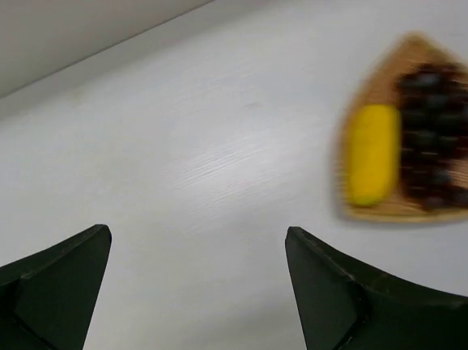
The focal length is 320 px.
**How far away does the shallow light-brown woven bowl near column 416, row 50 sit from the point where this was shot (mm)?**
371 mm

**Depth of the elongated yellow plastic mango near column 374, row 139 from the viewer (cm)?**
35.3 cm

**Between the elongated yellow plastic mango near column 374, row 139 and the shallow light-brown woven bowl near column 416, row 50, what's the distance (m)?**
0.125 m

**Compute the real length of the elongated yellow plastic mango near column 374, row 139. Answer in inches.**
4.5 in

